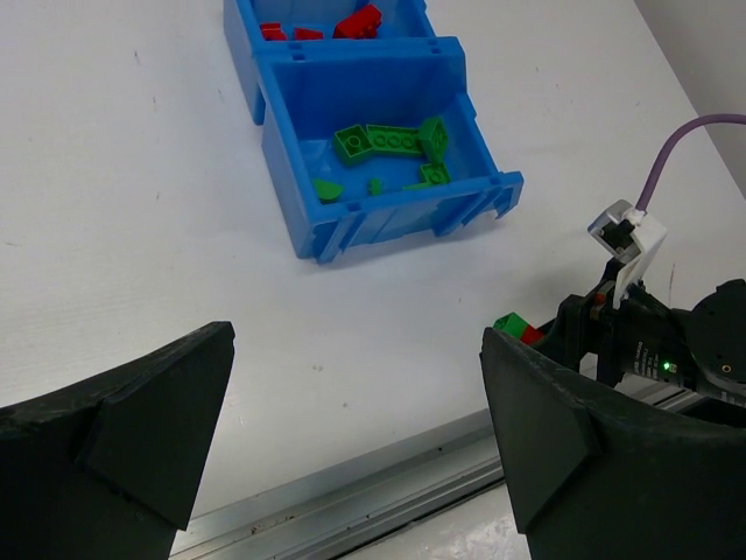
Measure how far the blue bin at (322, 90) is from the gripper's fingertips. (Unit: centimetres)
Answer:
I'd put it at 32.9 centimetres.
Measure how far the tiny green brick at (328, 191) is from the gripper's fingertips. (Unit: centimetres)
Answer:
I'd put it at 29.5 centimetres.
Measure how far the green lego at (351, 142) is from the gripper's fingertips. (Unit: centimetres)
Answer:
I'd put it at 36.9 centimetres.
Measure how far the small green brick at (392, 140) is from the gripper's fingertips. (Unit: centimetres)
Answer:
I'd put it at 39.2 centimetres.
